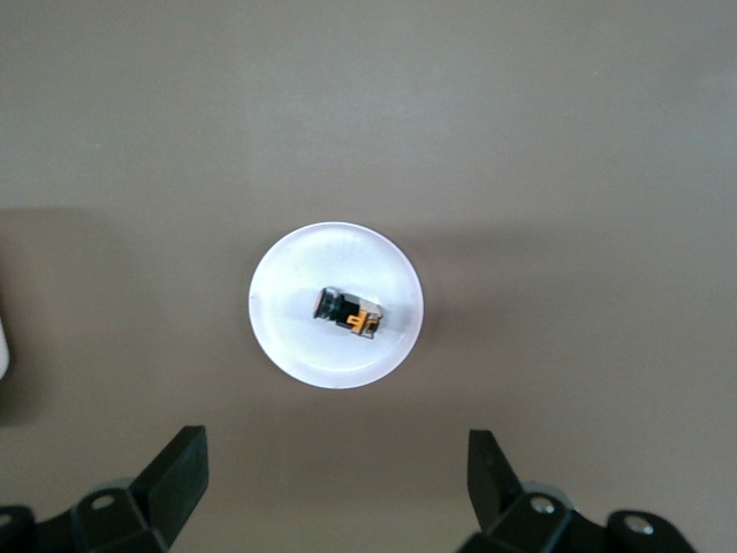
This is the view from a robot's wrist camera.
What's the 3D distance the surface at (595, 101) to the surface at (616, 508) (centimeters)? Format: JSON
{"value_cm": 46.9}
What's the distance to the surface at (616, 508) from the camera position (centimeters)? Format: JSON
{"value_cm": 53.4}
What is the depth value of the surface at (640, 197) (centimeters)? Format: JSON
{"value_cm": 45.2}
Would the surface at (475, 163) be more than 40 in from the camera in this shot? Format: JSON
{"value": false}
